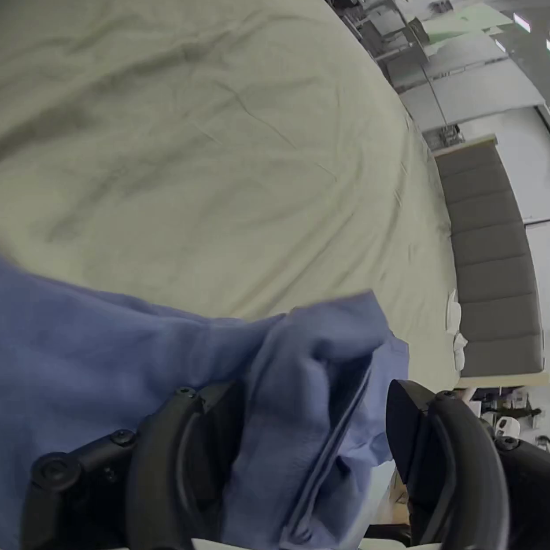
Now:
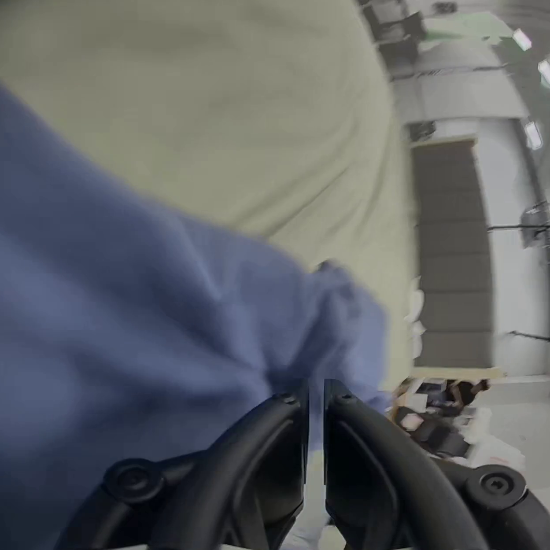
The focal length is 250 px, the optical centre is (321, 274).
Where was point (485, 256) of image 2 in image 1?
[522, 258]
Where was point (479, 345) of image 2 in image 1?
[526, 349]
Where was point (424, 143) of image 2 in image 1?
[446, 150]
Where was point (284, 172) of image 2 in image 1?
[286, 241]
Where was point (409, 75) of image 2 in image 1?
[423, 81]
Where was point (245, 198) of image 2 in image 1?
[252, 276]
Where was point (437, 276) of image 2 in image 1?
[476, 285]
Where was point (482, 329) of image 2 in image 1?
[526, 334]
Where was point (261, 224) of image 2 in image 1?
[270, 292]
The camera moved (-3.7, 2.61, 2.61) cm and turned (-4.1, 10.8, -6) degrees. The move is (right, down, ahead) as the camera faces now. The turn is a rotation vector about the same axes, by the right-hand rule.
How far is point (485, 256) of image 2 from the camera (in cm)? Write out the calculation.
Match in image 1: (522, 258)
Lens distortion: too large to triangulate
Depth by eye: about 92.2 cm
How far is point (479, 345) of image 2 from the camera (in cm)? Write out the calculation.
Match in image 1: (526, 349)
Lens distortion: too large to triangulate
Depth by eye: about 85.8 cm
